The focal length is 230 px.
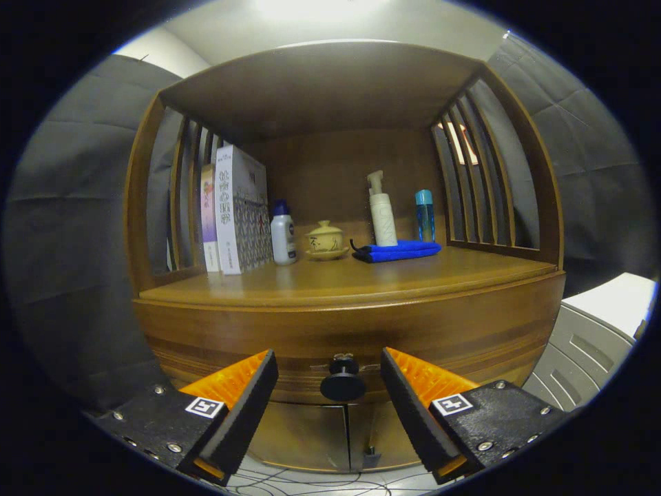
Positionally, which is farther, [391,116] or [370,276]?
[391,116]

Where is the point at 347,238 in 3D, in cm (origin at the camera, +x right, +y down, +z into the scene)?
(3.9, -2.5, 52.6)

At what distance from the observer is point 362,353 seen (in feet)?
0.592

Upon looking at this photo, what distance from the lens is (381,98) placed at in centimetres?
35.6

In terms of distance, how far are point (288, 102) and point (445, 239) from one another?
505mm

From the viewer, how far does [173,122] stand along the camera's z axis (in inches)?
11.30

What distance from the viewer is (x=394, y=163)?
51.0 cm

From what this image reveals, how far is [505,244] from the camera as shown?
0.940 feet

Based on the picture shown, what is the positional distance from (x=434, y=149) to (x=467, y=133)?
0.506 feet

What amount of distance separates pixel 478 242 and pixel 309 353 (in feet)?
1.229

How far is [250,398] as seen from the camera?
8.0 centimetres

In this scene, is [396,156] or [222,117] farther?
[396,156]

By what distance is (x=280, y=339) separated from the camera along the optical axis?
7.31 inches

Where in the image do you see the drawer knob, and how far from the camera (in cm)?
(343, 383), 13.8 cm

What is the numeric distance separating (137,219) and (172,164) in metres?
0.145

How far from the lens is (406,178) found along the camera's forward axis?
51.1 centimetres

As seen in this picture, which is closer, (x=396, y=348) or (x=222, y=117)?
(x=396, y=348)

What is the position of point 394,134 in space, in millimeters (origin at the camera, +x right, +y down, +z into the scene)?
(167, -341, 503)

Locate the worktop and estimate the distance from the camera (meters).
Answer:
(348, 279), 0.256 meters
